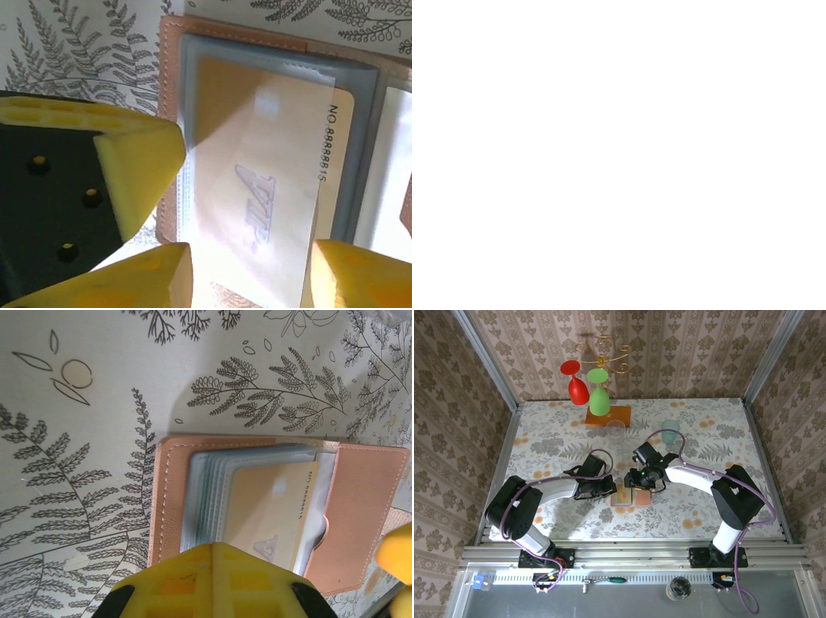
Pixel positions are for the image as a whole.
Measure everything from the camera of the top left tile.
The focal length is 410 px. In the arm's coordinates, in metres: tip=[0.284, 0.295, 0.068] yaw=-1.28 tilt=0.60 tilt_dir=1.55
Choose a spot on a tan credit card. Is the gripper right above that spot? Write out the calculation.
Tan credit card: pixel (270, 168)
Spot straight below the gripper: (323, 188)
Error right in the image ≈ -0.019 m
Error up in the image ≈ 0.003 m
Image right, in the arm's axes = (cos(yaw), sin(yaw)) = (cos(-1.28), sin(-1.28)) = (0.287, -0.958)
Image up, in the arm's axes = (-sin(yaw), cos(yaw)) = (0.958, 0.287)
Move = error right × image right + error up × image up = -0.019 × (0.287, -0.958) + 0.003 × (0.958, 0.287) = (-0.003, 0.019) m
Target = tip + move = (0.284, 0.295) + (-0.003, 0.019) = (0.281, 0.314) m
Length of the move = √((-0.003)² + 0.019²) = 0.019 m
Lined up (within 0.02 m)? 0.019 < 0.02, so yes
